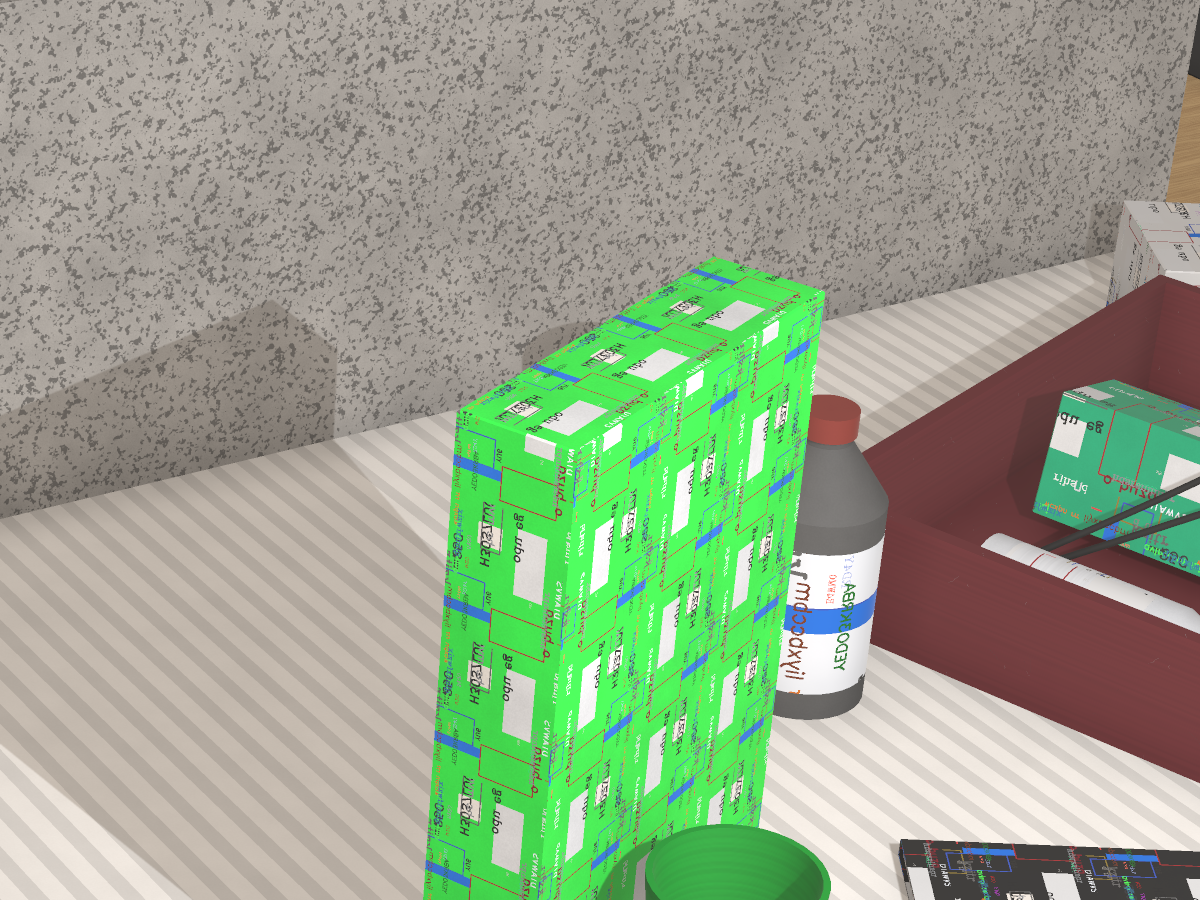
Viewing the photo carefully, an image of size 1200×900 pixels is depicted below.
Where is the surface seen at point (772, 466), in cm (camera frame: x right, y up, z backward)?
(7.2, -0.7, -135.0)

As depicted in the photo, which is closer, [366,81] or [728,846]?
[728,846]

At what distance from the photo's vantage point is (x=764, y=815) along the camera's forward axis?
1555 mm

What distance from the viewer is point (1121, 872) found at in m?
1.519

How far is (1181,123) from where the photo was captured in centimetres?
420.4

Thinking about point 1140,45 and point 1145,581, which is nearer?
point 1145,581

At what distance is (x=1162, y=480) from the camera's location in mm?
1780

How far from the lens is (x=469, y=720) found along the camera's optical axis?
1266mm

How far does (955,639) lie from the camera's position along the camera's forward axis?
1677mm

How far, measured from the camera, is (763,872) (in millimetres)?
1339

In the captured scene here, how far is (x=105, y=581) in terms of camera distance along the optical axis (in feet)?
5.590

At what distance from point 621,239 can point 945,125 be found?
10.11 inches

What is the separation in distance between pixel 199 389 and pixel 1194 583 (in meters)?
0.563

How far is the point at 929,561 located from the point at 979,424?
0.605 ft

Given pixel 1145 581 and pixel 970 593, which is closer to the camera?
pixel 970 593

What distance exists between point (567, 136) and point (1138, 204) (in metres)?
0.425

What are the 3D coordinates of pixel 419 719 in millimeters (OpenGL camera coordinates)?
(-90, -134, -1607)
